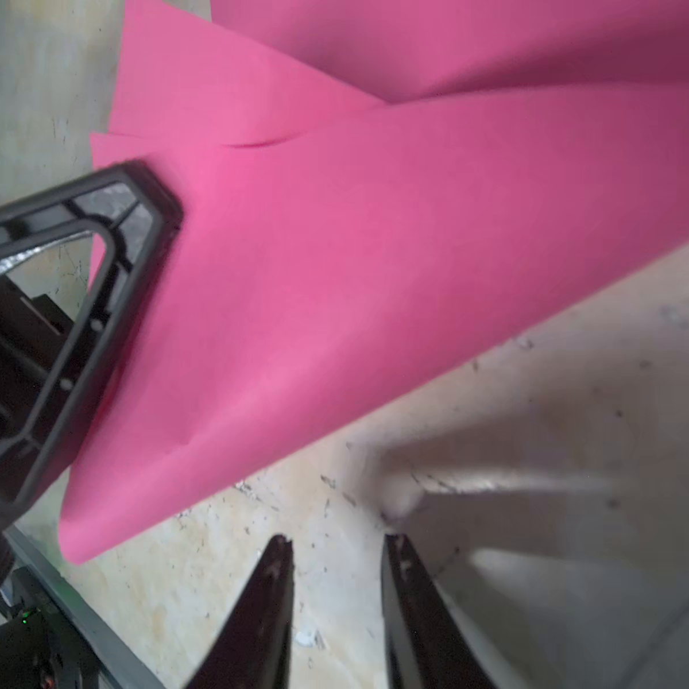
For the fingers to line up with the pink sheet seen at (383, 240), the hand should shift 11 mm right.
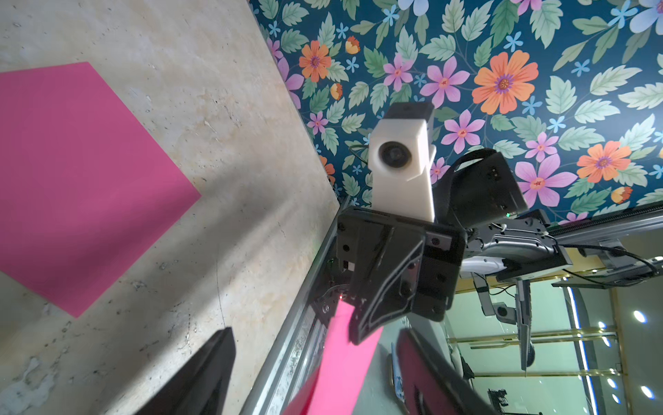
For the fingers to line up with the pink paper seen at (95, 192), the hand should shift 182 mm left.
